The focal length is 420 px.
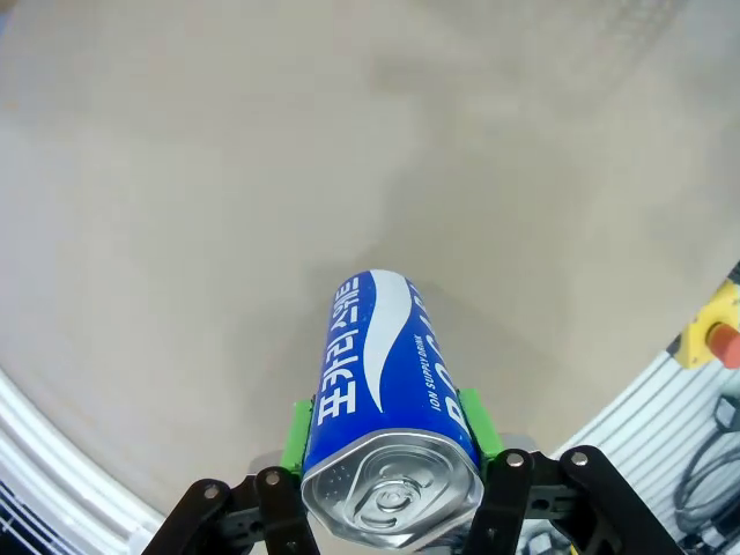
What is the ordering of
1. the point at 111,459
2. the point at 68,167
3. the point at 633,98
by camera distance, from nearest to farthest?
the point at 633,98 → the point at 68,167 → the point at 111,459

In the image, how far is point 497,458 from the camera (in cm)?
10.1

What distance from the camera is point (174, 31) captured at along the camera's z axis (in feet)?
0.67

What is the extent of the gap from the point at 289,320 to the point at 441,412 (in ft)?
0.57

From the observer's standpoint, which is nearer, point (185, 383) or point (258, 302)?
point (258, 302)

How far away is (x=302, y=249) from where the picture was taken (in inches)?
9.83

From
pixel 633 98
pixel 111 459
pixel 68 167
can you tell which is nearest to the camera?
pixel 633 98

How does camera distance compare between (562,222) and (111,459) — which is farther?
(111,459)

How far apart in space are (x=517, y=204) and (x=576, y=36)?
112 mm

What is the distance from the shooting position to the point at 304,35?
0.20 meters

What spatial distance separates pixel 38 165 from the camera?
237 mm

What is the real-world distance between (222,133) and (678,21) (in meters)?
0.31

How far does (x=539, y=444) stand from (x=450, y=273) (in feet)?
0.51

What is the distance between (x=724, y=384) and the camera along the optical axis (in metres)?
0.41

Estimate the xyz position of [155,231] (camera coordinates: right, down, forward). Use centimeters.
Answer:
(-15.0, -4.6, 25.1)

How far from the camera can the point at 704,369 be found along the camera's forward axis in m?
0.41

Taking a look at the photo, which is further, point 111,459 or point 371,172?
point 111,459

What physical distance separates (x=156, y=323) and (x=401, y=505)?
9.42 inches

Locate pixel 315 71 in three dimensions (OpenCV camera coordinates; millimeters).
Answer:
(-36, -130, 213)

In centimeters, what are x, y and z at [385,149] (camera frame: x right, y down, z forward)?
(0.4, -8.5, 22.6)

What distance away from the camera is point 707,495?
0.48 m

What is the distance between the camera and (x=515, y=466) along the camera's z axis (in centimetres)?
9.7

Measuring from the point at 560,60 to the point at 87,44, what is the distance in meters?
0.32
